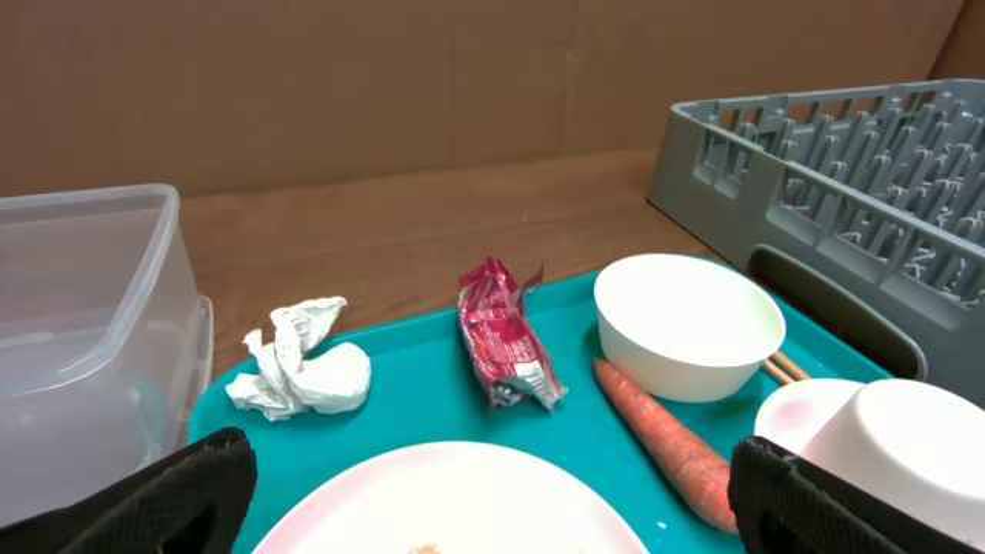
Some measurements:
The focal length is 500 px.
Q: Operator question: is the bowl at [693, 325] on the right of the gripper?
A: Yes
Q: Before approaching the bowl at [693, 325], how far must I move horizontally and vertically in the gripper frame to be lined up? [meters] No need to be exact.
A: right by 0.14 / down by 0.11
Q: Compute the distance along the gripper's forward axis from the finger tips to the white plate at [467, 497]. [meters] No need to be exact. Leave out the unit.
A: 0.11
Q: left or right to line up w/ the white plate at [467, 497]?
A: left
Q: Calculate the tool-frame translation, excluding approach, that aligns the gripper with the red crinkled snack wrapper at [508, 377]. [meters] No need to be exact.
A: right by 0.01 / down by 0.11
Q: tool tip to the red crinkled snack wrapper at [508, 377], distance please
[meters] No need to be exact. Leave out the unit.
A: 0.20
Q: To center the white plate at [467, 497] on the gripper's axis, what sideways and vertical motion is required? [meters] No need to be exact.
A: left by 0.01 / down by 0.14
